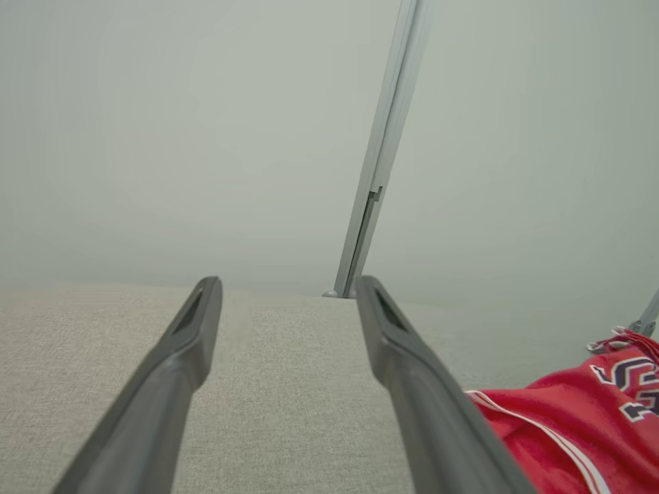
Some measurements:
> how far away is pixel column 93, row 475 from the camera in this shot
48 mm
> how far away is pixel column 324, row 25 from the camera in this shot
549 mm
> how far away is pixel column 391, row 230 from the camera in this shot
758 mm
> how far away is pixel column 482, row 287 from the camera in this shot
870 mm
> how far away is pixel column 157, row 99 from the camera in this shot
539 mm
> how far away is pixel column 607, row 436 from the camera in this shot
247 mm
